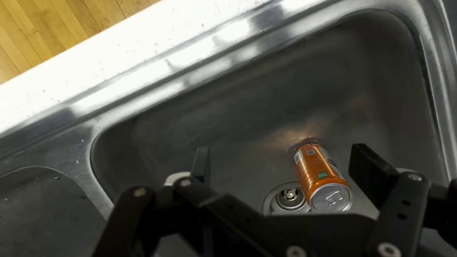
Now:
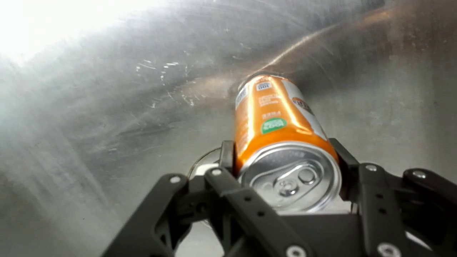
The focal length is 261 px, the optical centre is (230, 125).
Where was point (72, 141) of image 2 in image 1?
hidden
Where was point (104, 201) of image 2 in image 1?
hidden
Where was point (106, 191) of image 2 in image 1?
hidden
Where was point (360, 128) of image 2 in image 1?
hidden
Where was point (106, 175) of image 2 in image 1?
hidden
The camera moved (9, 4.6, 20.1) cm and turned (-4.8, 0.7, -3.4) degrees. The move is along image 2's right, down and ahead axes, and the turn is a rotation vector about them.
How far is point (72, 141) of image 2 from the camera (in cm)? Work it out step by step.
Same point in image 1: hidden, so can't triangulate
Estimated depth ≈ 24.7 cm
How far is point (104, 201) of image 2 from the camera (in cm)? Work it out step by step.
Same point in image 1: hidden, so can't triangulate
Estimated depth ≈ 27.7 cm
